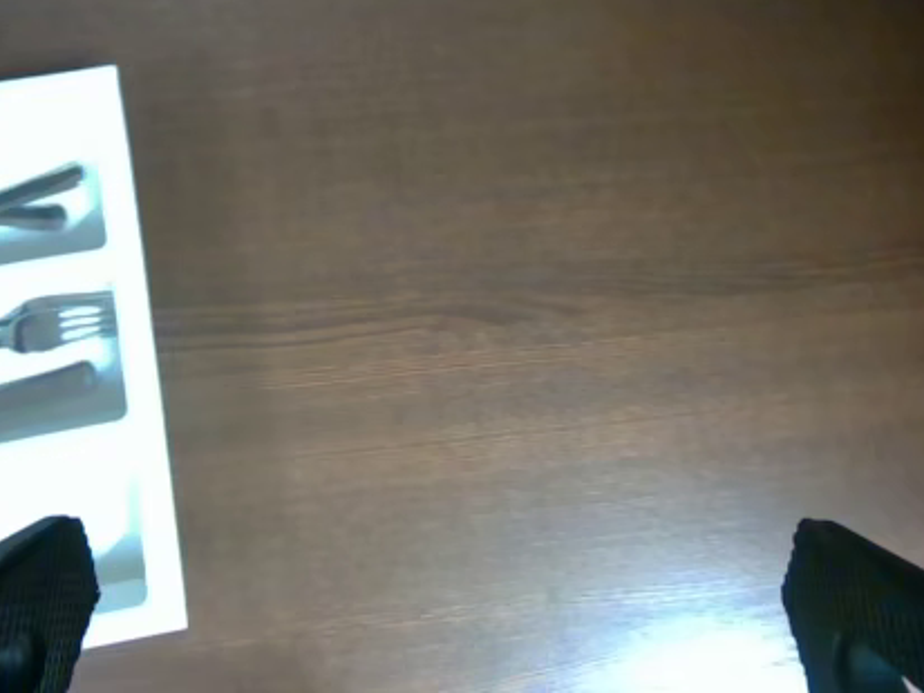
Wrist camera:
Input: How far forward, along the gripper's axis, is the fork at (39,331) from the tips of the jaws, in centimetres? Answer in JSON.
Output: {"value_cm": 33.0}
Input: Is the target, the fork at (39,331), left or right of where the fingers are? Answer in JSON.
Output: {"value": "left"}
